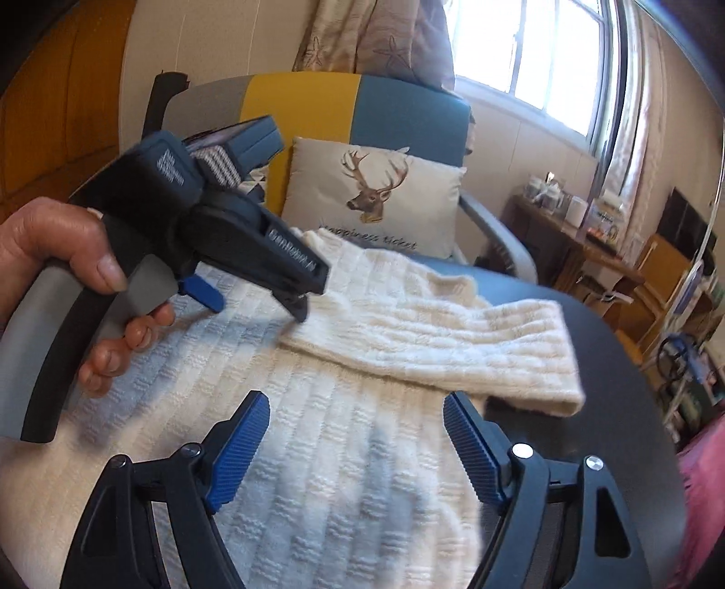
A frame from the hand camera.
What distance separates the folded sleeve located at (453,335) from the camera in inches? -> 9.3 in
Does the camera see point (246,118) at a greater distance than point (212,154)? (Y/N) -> Y
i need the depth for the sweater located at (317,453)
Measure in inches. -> 5.9 in
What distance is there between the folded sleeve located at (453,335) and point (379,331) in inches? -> 2.6 in
